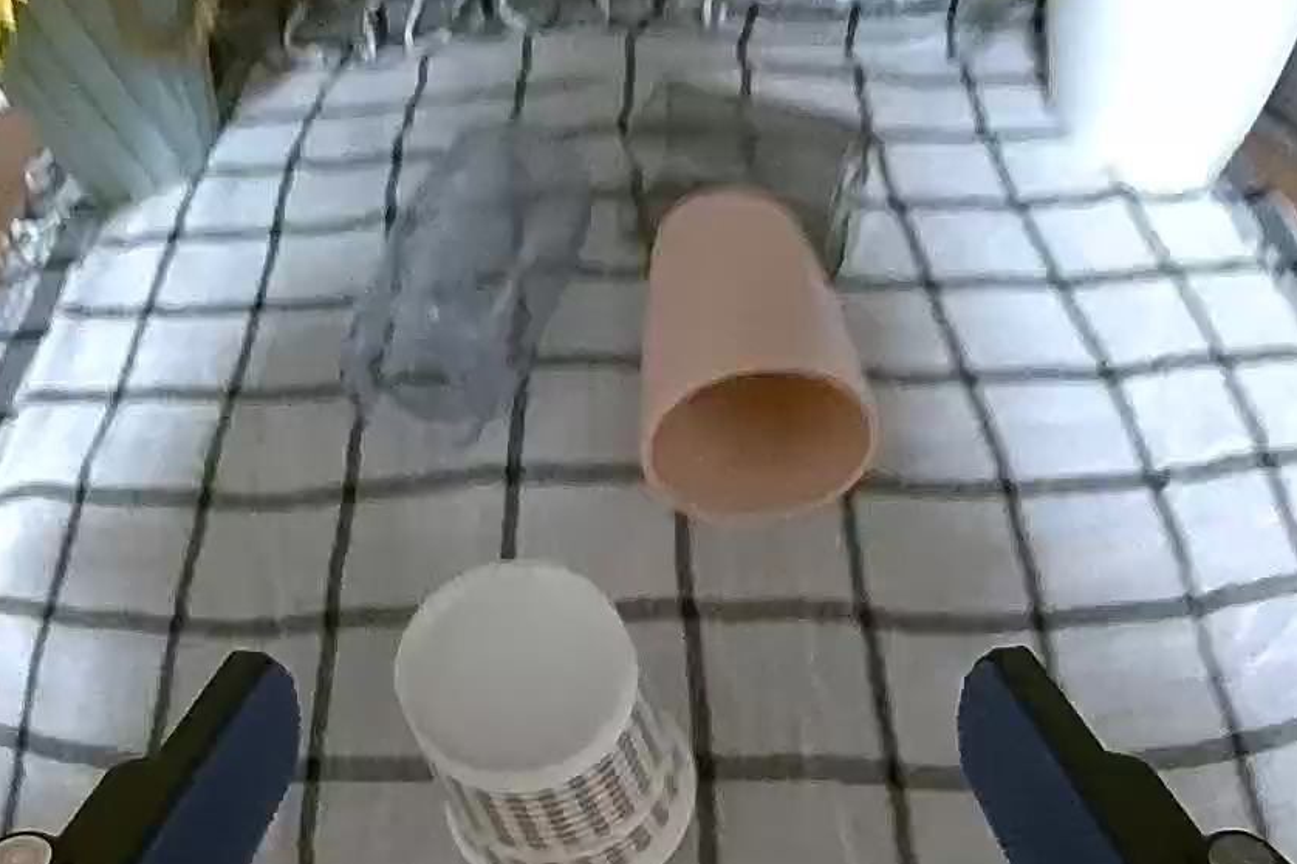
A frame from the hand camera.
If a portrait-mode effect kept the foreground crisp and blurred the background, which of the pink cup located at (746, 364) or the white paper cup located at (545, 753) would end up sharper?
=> The white paper cup.
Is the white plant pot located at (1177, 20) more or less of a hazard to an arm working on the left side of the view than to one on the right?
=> Less.
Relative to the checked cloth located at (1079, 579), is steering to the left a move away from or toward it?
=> Away from.
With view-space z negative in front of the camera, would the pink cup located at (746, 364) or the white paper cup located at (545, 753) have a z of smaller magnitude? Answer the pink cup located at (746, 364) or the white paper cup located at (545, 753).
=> The white paper cup.
